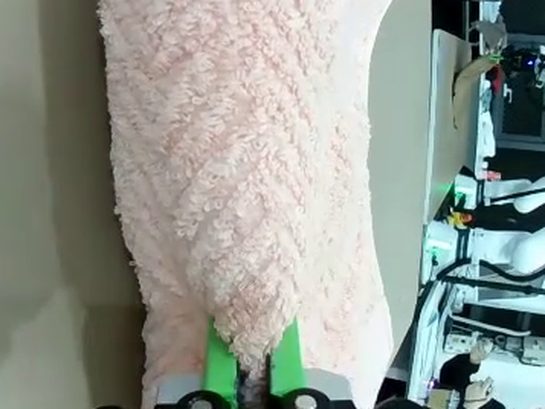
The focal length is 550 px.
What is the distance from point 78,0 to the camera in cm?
14.4

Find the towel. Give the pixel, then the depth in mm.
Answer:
(243,121), 132 mm

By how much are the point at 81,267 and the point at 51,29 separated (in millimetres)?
71

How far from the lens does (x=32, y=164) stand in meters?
0.138

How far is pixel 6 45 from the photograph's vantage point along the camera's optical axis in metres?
0.124

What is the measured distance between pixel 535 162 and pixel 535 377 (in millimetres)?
1925

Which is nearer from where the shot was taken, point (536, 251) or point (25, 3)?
point (25, 3)

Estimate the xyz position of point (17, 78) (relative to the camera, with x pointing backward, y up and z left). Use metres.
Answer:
(-0.129, 0.032, 0.065)

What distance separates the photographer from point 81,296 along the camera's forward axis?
6.36 inches

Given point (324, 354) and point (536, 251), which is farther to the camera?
point (536, 251)

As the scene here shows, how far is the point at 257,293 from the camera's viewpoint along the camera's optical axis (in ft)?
0.444

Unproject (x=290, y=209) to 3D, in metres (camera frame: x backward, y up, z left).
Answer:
(-0.138, -0.001, -0.005)

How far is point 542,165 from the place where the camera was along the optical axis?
435.4cm

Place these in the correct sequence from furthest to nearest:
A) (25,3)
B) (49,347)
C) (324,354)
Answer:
1. (324,354)
2. (49,347)
3. (25,3)

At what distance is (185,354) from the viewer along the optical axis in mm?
148

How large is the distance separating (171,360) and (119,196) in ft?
0.160

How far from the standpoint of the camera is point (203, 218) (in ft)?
0.439

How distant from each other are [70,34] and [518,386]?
5040mm
